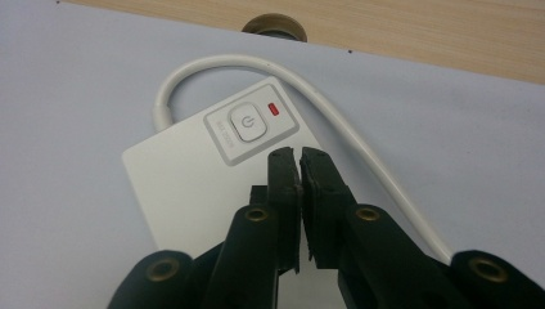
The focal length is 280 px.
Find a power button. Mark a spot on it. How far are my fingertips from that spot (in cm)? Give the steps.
Where the fingertips would meet: at (294, 170), depth ~ 11.2 cm
Power button: at (247, 119), depth ~ 13.1 cm
Forward = object depth - fingertip depth = 13.1 - 11.2 = 1.9 cm
Right of the fingertips ~ -2.0 cm
Down from the fingertips ~ -2.3 cm
Total distance = sqrt(forward**2 + right**2 + down**2) = sqrt(1.9**2 + (-2.0)**2 + (-2.3)**2) = 3.6 cm
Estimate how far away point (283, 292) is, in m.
0.111
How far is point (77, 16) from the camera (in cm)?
18.7
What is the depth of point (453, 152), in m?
0.152
